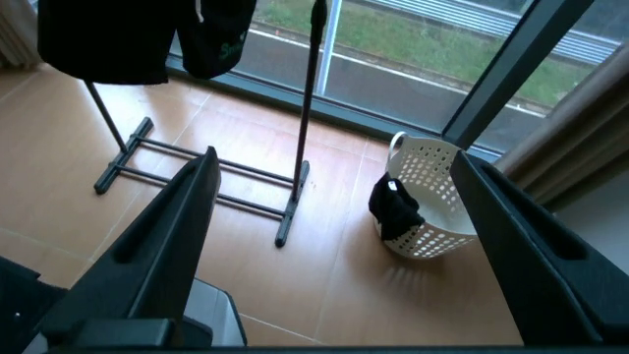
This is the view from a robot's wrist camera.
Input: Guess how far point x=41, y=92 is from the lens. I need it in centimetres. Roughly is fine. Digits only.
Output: 148
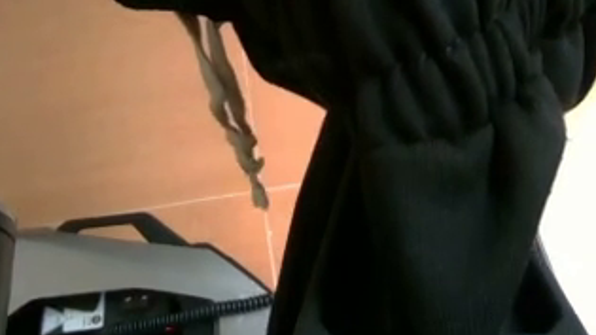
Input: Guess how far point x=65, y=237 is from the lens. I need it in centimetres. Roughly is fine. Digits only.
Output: 104
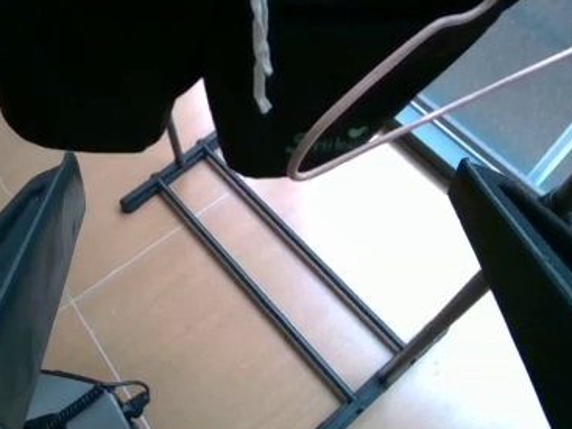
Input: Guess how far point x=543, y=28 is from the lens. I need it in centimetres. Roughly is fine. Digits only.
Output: 102
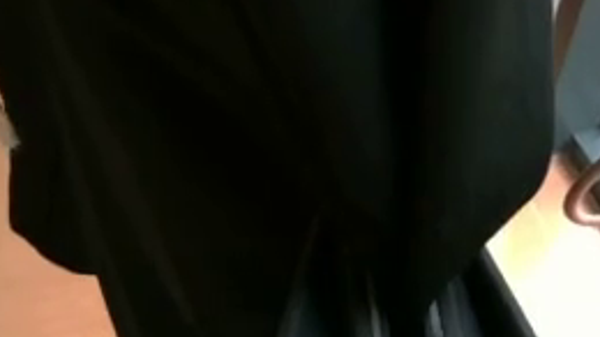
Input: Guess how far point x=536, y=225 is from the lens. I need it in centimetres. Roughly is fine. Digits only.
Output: 151
